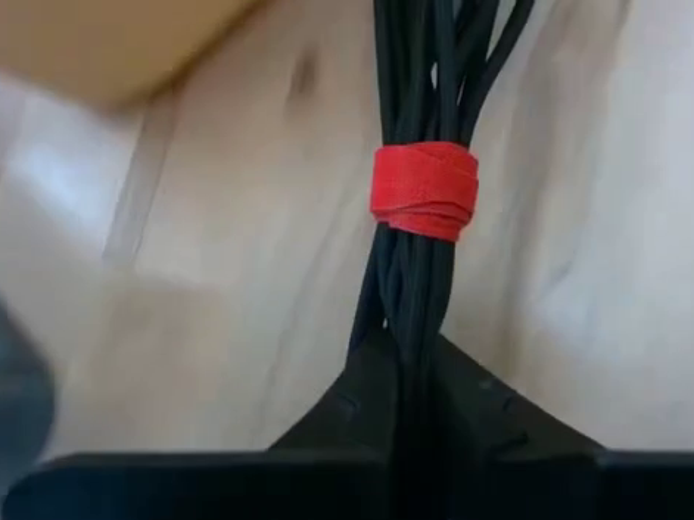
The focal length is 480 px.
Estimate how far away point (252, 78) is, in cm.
13.8
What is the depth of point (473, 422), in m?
0.066
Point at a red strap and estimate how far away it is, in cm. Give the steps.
Location: (425, 189)
Edge pixels: (373, 184), (476, 194)
Size in the image = sqrt((476 - 373)^2 + (194 - 184)^2) = 103 px
Physical size: about 2.0 cm
Depth = focal length * physical size / size in the image = 480 * 2.0 / 103 = 9.3 cm
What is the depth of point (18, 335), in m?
0.137
